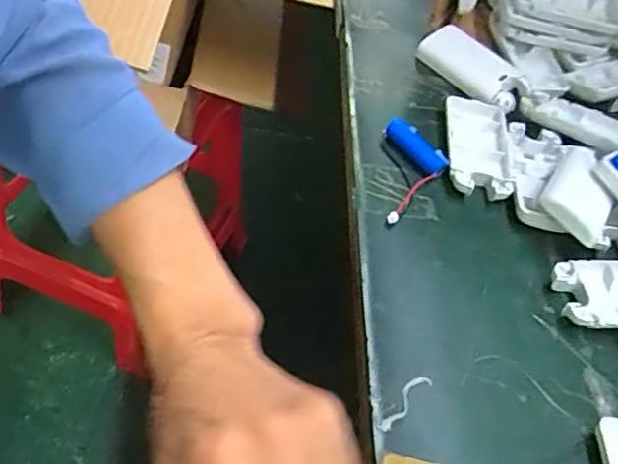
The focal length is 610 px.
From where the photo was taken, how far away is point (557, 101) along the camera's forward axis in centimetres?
47.4

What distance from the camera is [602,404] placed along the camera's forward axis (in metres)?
0.330

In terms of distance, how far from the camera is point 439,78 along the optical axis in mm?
483

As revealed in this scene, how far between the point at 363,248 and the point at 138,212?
0.137 metres

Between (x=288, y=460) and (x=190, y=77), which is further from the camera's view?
(x=190, y=77)

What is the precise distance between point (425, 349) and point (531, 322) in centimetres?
7.2

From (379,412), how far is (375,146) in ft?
0.636

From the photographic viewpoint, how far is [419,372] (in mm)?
323

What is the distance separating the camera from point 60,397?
99.0 cm

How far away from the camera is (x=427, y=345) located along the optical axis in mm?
335

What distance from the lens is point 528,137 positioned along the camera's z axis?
1.452 ft

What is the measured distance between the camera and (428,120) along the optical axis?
17.94 inches

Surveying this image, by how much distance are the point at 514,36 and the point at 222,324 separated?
35.9cm

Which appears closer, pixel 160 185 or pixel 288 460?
pixel 288 460

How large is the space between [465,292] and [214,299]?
0.499ft

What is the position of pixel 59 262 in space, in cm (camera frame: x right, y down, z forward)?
(-38.3, 4.8, 94.3)

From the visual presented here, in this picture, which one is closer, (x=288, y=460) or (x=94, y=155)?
(x=288, y=460)

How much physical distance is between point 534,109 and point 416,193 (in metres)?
0.127

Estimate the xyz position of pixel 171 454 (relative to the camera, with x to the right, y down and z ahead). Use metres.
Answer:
(-0.056, 0.091, 0.250)

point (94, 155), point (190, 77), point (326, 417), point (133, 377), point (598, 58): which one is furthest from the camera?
point (133, 377)

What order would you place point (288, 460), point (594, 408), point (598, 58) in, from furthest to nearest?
point (598, 58) > point (594, 408) > point (288, 460)

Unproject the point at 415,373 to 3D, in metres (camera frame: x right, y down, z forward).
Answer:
(0.056, 0.074, 0.322)

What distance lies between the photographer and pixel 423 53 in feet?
1.626
